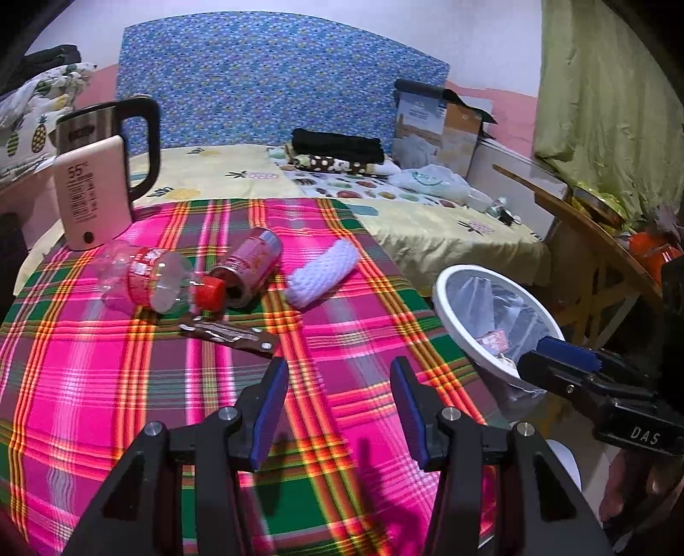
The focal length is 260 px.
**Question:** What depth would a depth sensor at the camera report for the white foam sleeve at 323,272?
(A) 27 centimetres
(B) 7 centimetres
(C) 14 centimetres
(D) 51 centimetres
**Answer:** A

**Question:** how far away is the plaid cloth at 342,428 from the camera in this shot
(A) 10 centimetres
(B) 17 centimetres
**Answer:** B

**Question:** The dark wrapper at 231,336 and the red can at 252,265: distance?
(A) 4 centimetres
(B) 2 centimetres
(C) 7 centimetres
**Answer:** C

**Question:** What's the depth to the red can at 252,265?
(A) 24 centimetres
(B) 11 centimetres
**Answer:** A

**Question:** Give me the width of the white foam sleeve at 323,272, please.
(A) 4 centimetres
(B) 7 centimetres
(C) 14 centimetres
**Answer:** A

